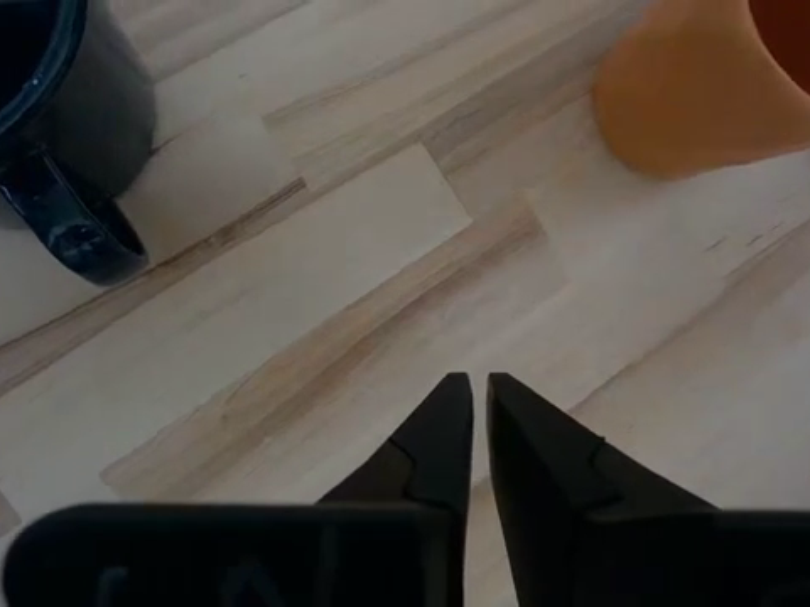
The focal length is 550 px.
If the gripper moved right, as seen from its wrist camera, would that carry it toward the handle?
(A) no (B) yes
(A)
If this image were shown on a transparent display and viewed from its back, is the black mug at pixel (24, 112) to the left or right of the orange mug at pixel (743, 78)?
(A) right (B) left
(A)
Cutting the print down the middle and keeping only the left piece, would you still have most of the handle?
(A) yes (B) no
(A)
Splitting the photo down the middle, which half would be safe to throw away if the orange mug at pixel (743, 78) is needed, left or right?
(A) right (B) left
(B)
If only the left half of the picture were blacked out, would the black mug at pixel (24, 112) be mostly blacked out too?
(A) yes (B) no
(A)
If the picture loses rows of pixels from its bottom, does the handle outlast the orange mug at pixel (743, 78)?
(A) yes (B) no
(B)
